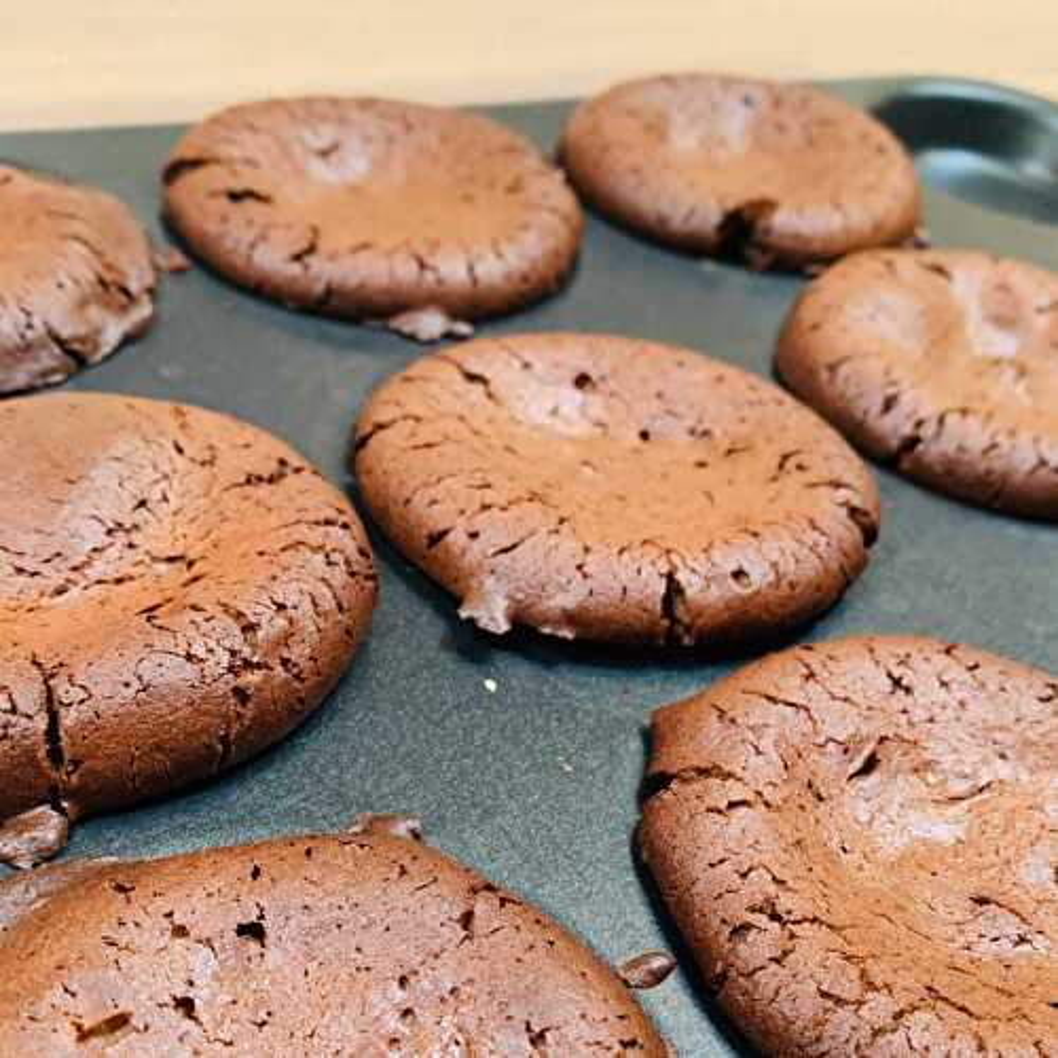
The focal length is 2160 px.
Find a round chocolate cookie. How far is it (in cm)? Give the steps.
Pixel: (612, 491)
Edges: (358, 445), (874, 534)
Size in pixels = √((874 - 358)² + (534 - 445)²) = 524 px
Real size ≈ 7.4 cm
Distance from the camera = focal length × real size / size in pixels = 2160 × 7.4 / 524 = 30.5 cm
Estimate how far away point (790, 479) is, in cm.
31.1
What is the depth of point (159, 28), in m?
0.414
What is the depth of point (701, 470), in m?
0.316
